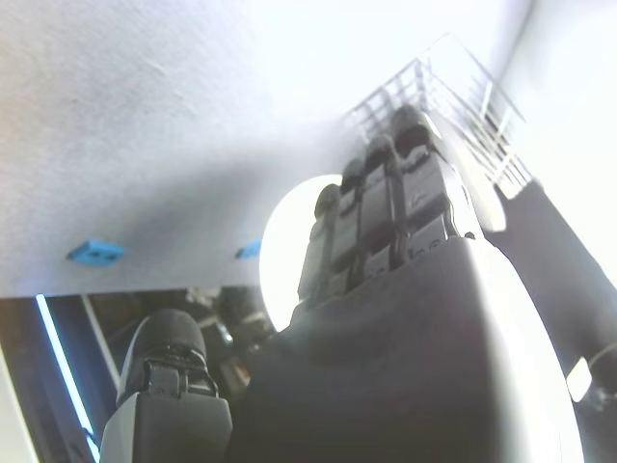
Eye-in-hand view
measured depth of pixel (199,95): 221 mm
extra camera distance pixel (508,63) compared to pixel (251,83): 192 mm
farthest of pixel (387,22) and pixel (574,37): pixel (574,37)
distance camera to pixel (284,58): 234 mm
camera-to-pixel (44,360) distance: 471 mm
